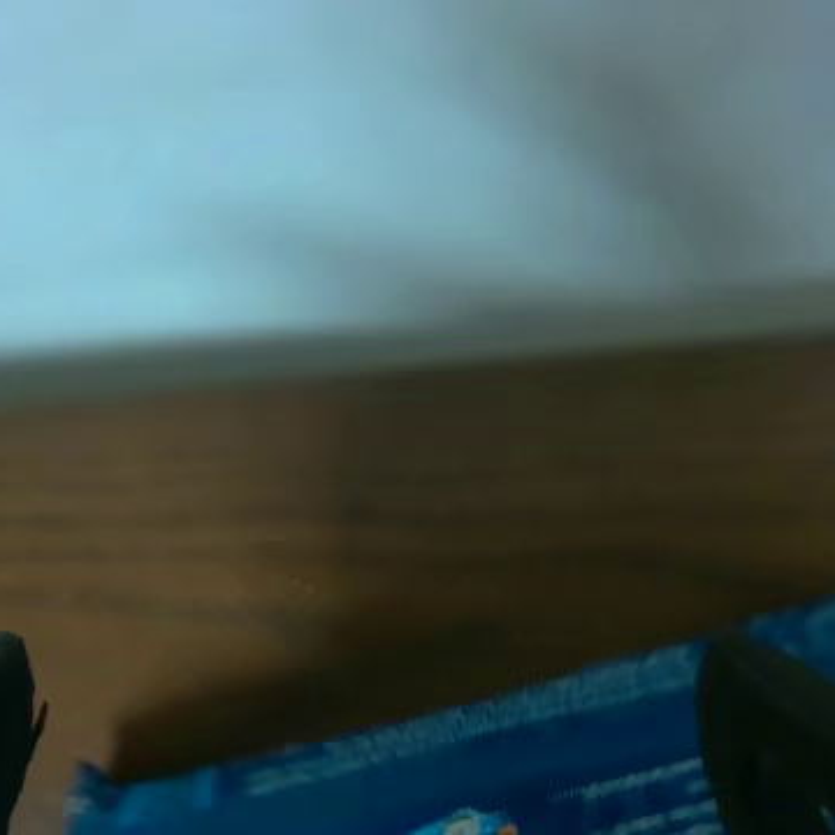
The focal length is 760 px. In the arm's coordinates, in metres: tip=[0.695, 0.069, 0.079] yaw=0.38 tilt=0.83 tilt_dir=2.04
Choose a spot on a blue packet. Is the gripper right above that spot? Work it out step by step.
Blue packet: pixel (562, 757)
Going straight down, the gripper lands at: (388, 708)
Error right in the image ≈ 0.036 m
Error up in the image ≈ -0.009 m
Image right, in the arm's axes = (cos(yaw), sin(yaw)) = (cos(0.38), sin(0.38)) = (0.929, 0.371)
Image up, in the arm's axes = (-sin(yaw), cos(yaw)) = (-0.371, 0.929)
Move = error right × image right + error up × image up = 0.036 × (0.929, 0.371) + (-0.009) × (-0.371, 0.929) = (0.037, 0.005) m
New position = tip + move = (0.695, 0.069) + (0.037, 0.005) = (0.732, 0.074) m
Distance to move = √(0.037² + 0.005²) = 0.037 m
Lined up (within 0.02 m)? 0.037 ≥ 0.02, so no
